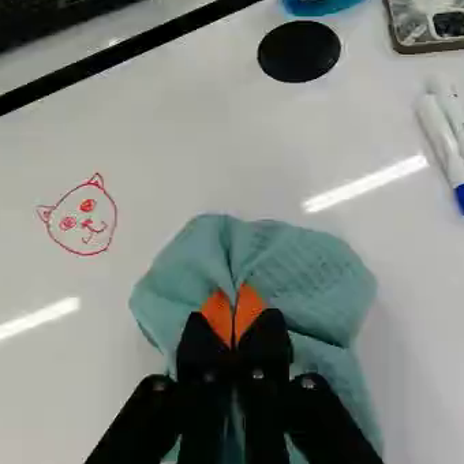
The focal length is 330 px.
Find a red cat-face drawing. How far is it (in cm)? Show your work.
Location: (79, 224)
Opposite edges: (52, 240), (113, 204)
Span in the image = √((113 - 52)² + (240 - 204)²) = 71 px
Physical span ≈ 7.1 cm
Depth = focal length × physical span / span in the image = 330 × 7.1 / 71 = 33.0 cm
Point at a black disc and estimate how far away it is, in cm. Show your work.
Location: (298, 51)
Opposite edges: (258, 51), (339, 51)
Span in the image = 339 - 258 = 81 px
Physical span ≈ 8.8 cm
Depth = focal length × physical span / span in the image = 330 × 8.8 / 81 = 35.9 cm
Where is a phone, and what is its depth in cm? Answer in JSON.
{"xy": [431, 19], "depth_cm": 33.4}
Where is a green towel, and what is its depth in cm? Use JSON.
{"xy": [305, 272], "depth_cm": 18.7}
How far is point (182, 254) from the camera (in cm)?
19.0
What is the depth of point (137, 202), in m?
0.33
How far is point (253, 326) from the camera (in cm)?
15.3
